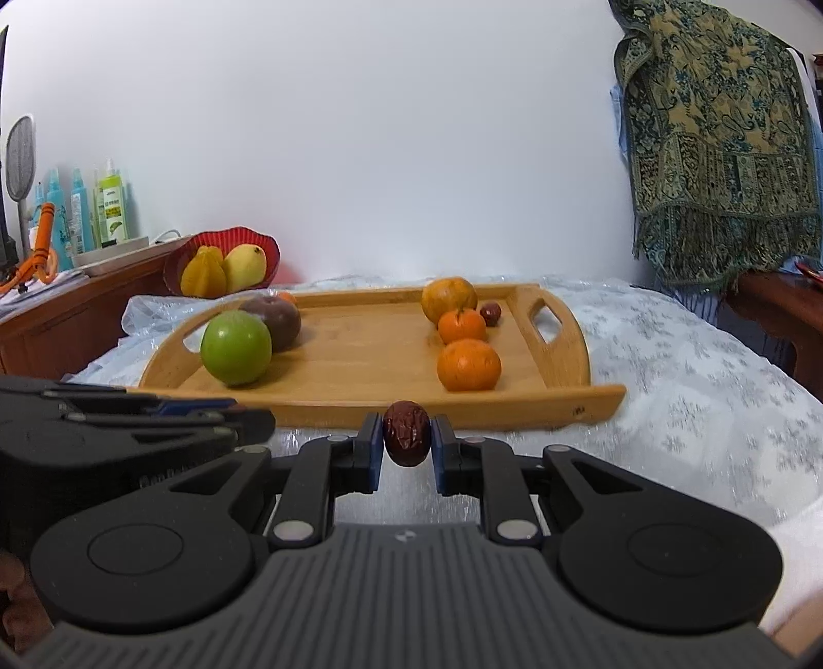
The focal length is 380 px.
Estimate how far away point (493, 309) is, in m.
0.363
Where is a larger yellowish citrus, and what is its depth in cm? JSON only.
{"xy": [449, 298], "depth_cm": 34.4}
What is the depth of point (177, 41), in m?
0.581
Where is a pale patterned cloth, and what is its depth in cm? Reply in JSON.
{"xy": [695, 391], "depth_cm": 23.8}
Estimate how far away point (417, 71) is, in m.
0.612
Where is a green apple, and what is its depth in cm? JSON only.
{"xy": [235, 348], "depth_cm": 26.1}
